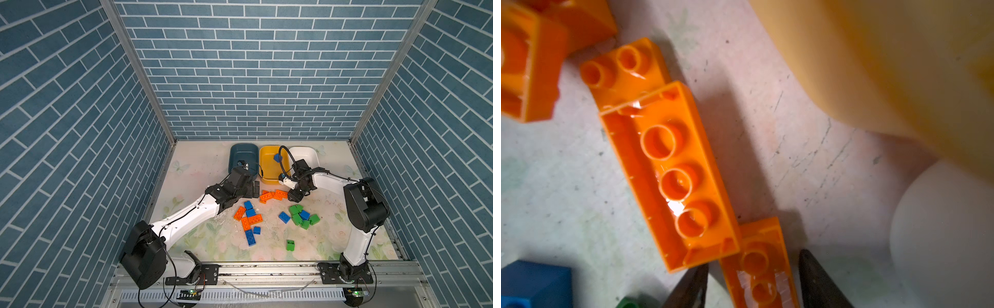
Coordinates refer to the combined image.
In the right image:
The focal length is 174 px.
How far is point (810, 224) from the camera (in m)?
0.09
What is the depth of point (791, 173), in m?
0.09
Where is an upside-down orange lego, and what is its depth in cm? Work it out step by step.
Location: (760, 274)
Endpoints: (724, 276), (788, 261)
Apparent size = √((788 − 724)² + (276 − 261)²) = 66 px
True size ≈ 3.2 cm
Depth = focal length × true size / apparent size = 174 × 3.2 / 66 = 8.4 cm
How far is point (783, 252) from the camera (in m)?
0.08
